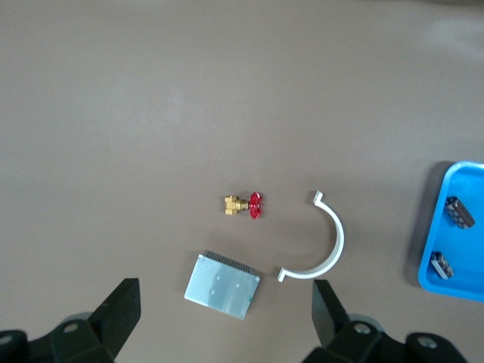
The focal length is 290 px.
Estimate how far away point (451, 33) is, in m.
0.545
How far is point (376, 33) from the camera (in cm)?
55.1
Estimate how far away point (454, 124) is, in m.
0.564
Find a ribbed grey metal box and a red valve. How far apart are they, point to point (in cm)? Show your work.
Ribbed grey metal box: at (222, 285), depth ≈ 58.5 cm
Red valve: at (255, 198), depth ≈ 56.1 cm
Gap in the image plane ≈ 18.7 cm
Depth gap = 58.5 − 56.1 = 2.4 cm
Straight-line distance = √(gap in the image plane² + depth gap²) = √(18.7² + 2.4²) = 18.9 cm
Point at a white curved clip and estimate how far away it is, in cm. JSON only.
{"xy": [313, 272], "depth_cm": 59.1}
